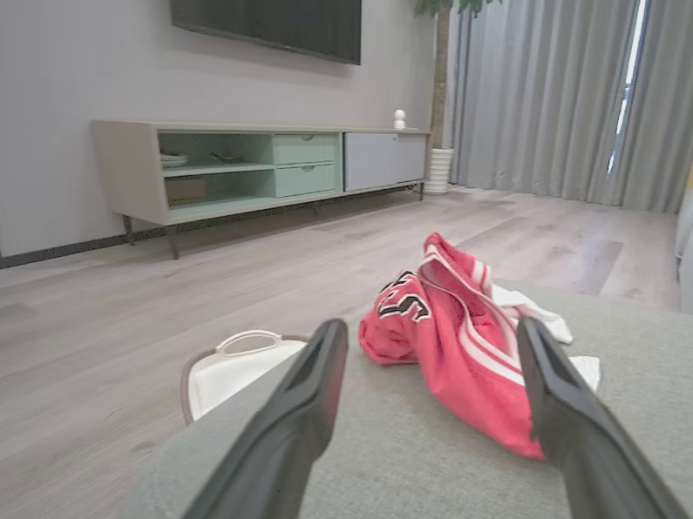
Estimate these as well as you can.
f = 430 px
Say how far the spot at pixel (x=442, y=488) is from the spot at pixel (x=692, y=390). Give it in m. ~0.22 metres
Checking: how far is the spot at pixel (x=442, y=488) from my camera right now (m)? ~0.23 metres
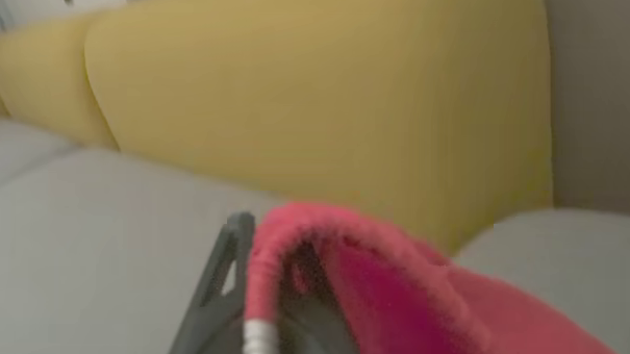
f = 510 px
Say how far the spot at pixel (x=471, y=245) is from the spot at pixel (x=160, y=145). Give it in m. ~0.85 metres
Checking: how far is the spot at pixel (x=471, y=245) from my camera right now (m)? ~0.64 metres
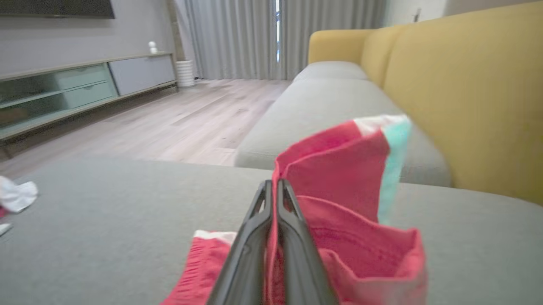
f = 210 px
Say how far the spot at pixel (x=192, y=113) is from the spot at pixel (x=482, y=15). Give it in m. ~2.01 metres
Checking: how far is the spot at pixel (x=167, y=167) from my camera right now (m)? ~0.43 metres
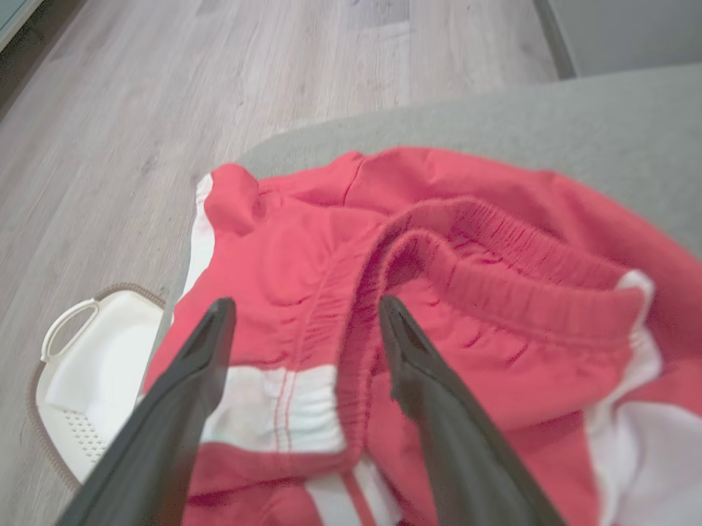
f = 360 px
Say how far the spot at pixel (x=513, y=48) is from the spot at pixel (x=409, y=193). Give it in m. ~0.85 metres
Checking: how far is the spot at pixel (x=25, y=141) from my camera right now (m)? ~1.18 metres
